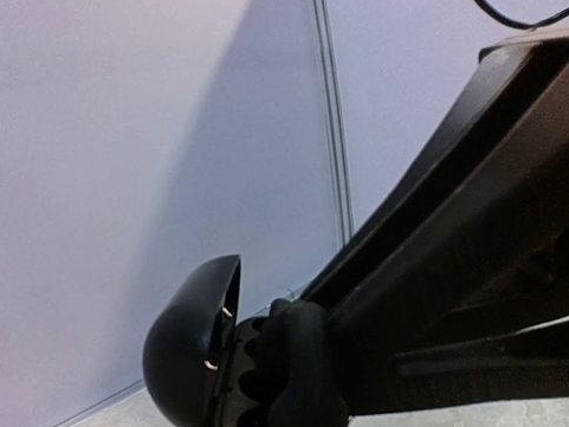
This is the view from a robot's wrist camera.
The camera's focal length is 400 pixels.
Out of point column 480, row 73 and point column 309, row 46, which one is the farther away?
Answer: Point column 309, row 46.
Out of point column 323, row 23 and point column 382, row 219, which one is the farther away?
Answer: Point column 323, row 23.
Out of point column 454, row 82 and point column 32, row 368, which one is the farther away?
Answer: Point column 454, row 82.
How far does point column 286, row 149 lie from the point of view of this shot? Roughly is fine.
Answer: 85 cm.
I need the actual distance from point column 286, row 149 to point column 32, row 368, not the on-screen one. Roughly is fine.
Answer: 64 cm.
